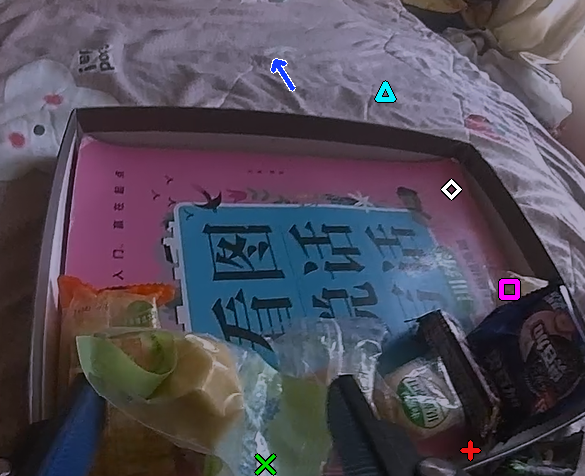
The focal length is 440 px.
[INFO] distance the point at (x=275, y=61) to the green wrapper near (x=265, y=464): 403 mm
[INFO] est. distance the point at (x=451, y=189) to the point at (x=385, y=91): 178 mm
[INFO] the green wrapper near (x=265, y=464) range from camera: 111 mm
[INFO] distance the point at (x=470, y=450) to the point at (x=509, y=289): 105 mm
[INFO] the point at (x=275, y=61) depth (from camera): 429 mm
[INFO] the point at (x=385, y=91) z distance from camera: 452 mm
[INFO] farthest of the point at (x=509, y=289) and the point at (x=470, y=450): the point at (x=509, y=289)
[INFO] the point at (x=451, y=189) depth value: 323 mm
